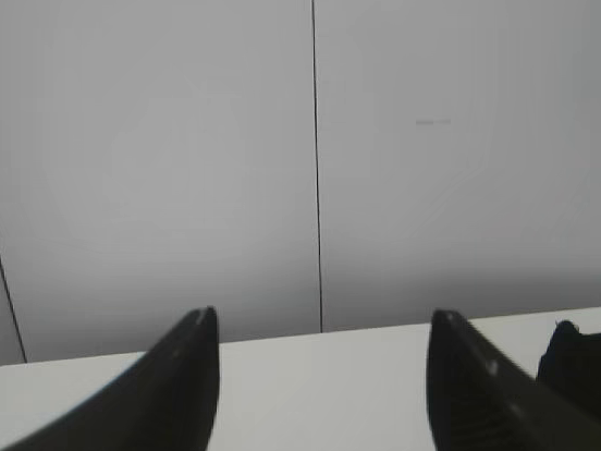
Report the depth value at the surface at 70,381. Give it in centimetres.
61.8cm
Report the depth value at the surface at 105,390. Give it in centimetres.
8.5cm
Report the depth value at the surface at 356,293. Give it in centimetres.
67.4cm
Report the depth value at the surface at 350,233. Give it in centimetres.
64.3cm
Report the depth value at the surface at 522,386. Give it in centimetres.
8.6cm
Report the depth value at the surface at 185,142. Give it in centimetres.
59.4cm
